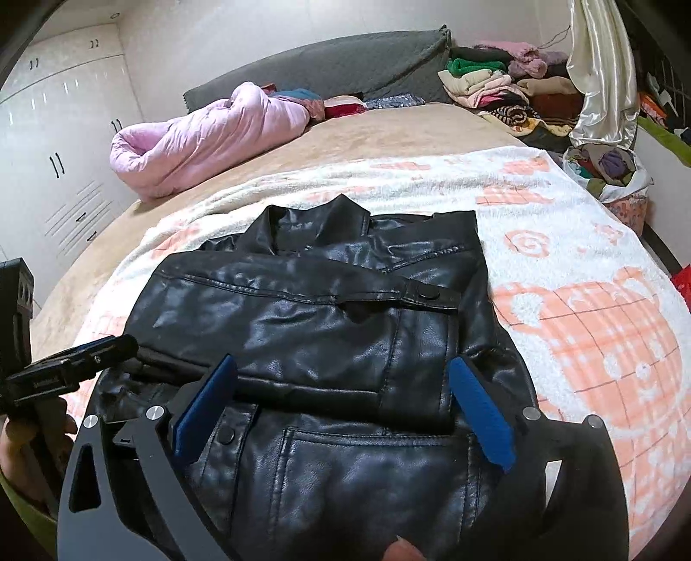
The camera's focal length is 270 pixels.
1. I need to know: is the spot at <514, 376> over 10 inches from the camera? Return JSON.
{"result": false}
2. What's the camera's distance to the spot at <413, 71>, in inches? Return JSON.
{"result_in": 53.8}
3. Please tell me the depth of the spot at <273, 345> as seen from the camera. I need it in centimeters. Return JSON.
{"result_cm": 21.0}
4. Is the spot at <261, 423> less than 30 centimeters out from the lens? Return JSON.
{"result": true}
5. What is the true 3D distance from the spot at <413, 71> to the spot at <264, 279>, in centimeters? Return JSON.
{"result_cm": 193.4}
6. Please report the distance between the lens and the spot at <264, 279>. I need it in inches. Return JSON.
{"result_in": 10.7}
